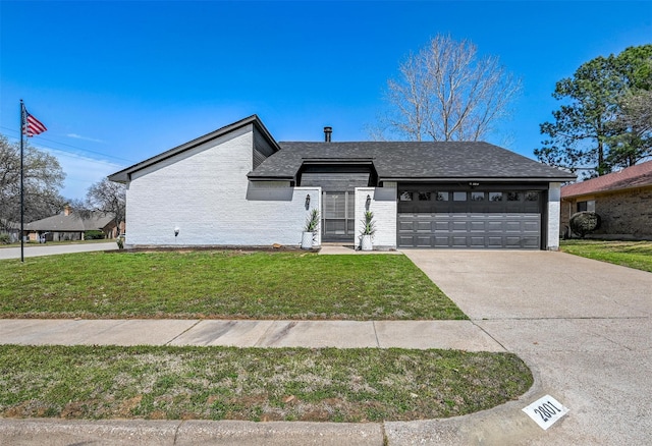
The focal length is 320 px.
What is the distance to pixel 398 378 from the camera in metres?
2.89

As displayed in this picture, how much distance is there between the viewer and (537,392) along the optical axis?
106 inches

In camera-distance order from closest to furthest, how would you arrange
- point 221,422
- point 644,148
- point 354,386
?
point 221,422, point 354,386, point 644,148

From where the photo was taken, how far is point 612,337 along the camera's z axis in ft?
13.2

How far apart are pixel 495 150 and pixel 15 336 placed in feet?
57.0

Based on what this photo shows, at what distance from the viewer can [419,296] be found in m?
5.85

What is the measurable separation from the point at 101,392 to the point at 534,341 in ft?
14.9

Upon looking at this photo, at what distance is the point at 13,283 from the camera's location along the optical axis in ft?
22.7

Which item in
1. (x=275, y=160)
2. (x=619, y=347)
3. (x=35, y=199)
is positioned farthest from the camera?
(x=35, y=199)

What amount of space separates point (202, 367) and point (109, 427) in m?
0.93

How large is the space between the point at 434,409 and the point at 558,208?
13.0 metres

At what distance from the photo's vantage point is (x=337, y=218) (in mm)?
14789

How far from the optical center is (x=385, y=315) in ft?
15.9

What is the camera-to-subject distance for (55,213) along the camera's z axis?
5256 centimetres

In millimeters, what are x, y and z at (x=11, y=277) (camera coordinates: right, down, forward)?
(-7357, 1276, 7559)

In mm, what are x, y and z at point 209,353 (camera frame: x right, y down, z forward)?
(-1254, 1408, 3473)

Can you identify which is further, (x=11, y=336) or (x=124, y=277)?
(x=124, y=277)

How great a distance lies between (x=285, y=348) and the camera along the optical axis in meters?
3.63

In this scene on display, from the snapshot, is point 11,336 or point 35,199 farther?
point 35,199

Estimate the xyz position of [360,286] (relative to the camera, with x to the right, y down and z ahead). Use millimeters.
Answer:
(693, 1292, 6555)

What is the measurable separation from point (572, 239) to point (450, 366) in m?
20.1

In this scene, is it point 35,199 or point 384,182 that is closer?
point 384,182

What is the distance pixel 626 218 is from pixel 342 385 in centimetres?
2246
